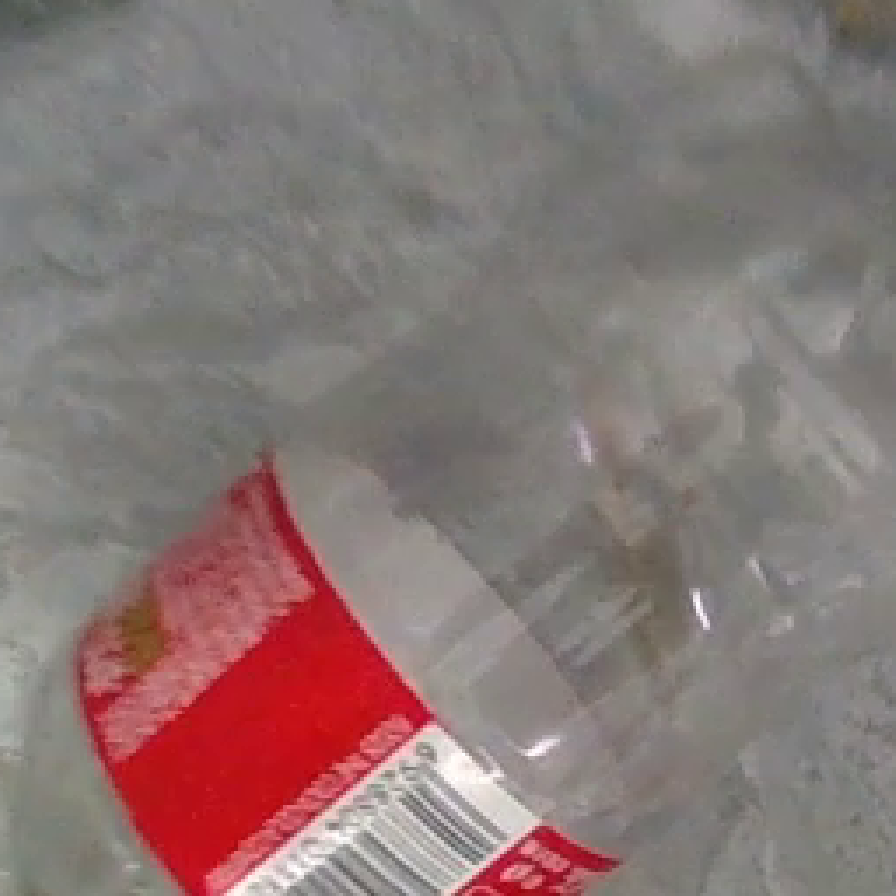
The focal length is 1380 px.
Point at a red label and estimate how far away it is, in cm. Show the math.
Position in the image: (295, 785)
Opposite edges: (182, 884), (408, 690)
Size in the image = √((408 - 182)² + (884 - 690)²) = 298 px
Actual size ≈ 3.0 cm
Depth = focal length · actual size / size in the image = 1380 · 3.0 / 298 = 13.9 cm
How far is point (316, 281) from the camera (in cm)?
18.6
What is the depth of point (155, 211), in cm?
18.7
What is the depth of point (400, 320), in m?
0.185
